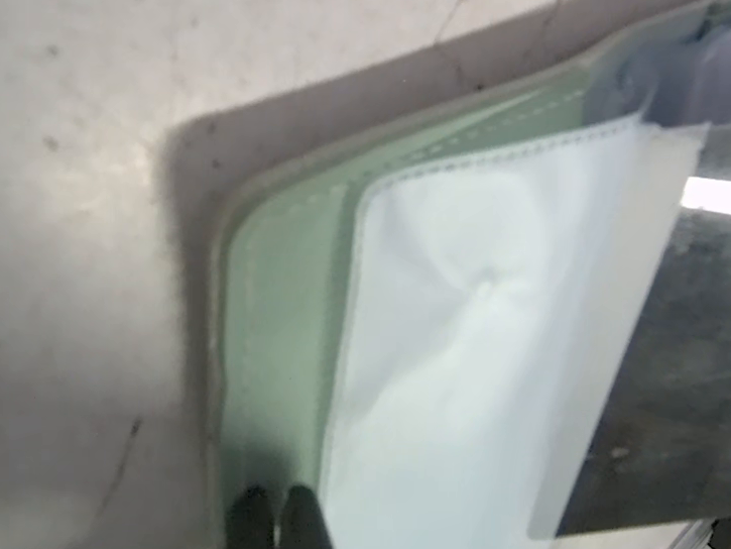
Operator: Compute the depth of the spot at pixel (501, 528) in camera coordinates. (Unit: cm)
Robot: 14.3
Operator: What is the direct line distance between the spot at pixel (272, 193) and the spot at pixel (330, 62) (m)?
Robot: 0.014
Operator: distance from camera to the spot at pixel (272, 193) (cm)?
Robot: 6.9
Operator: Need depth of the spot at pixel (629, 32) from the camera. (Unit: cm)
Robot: 9.7
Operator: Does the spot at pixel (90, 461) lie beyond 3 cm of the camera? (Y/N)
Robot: Y.
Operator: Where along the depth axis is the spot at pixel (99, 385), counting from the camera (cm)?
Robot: 7.1
